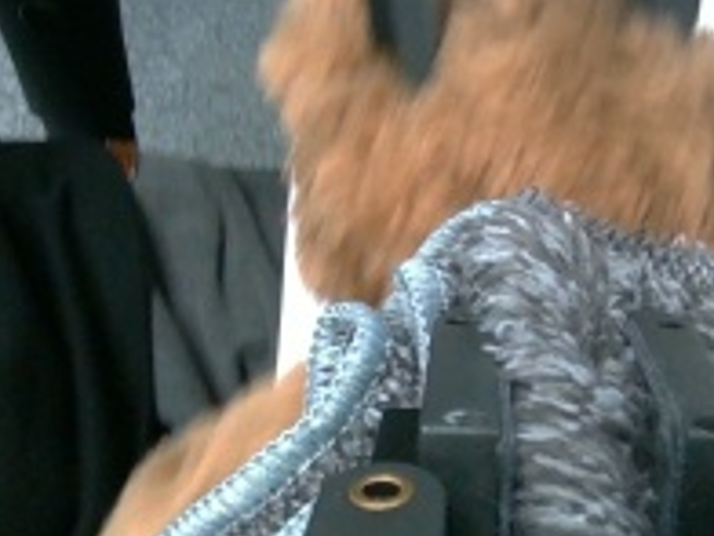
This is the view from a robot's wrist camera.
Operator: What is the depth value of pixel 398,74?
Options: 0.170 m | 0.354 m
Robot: 0.170 m
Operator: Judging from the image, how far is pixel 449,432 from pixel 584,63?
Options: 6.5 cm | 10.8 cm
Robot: 10.8 cm
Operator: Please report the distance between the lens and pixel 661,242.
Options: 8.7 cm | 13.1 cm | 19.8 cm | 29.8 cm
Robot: 13.1 cm
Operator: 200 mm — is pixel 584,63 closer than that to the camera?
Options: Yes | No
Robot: Yes
